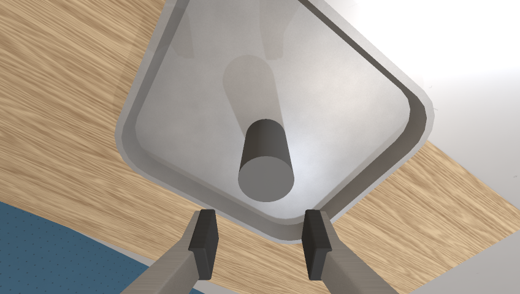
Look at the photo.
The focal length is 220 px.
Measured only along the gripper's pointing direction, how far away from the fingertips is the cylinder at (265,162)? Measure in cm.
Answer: Something like 3.7 cm.
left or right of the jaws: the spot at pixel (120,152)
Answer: Left, I think.
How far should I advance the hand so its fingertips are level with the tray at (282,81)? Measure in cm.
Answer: 10.4 cm in the pointing direction.
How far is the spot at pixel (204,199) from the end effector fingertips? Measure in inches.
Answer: Approximately 4.6 in.
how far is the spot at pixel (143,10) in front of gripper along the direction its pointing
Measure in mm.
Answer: Approx. 111 mm.
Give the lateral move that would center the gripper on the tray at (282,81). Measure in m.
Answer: 0.018 m right, more or less.
